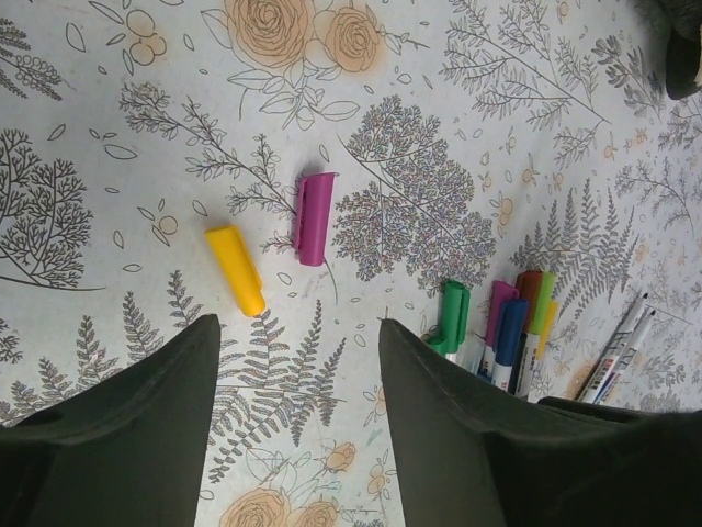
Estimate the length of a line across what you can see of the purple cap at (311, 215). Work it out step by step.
Real size ≈ 4.0 cm
Edge pixels: (305, 264), (317, 174)
Apparent size = sqrt((317 - 305)^2 + (264 - 174)^2) = 91 px
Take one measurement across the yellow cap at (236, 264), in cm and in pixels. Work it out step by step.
Real size ≈ 4.2 cm
Edge pixels: (219, 226), (259, 314)
Apparent size = sqrt((259 - 219)^2 + (314 - 226)^2) = 97 px
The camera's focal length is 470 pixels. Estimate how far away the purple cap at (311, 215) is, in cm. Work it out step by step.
Distance from the camera = focal length * real size / apparent size = 470 * 4.0 / 91 = 20.7 cm
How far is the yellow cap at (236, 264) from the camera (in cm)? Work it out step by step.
Distance from the camera = focal length * real size / apparent size = 470 * 4.2 / 97 = 20.4 cm
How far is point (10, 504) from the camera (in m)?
0.049
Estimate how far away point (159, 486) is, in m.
0.087
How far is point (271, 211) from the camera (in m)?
0.206
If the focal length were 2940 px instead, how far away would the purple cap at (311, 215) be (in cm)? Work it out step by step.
Distance from the camera = focal length * real size / apparent size = 2940 * 4.0 / 91 = 129.2 cm
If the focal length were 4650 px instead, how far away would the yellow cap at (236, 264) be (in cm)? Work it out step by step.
Distance from the camera = focal length * real size / apparent size = 4650 * 4.2 / 97 = 201.3 cm
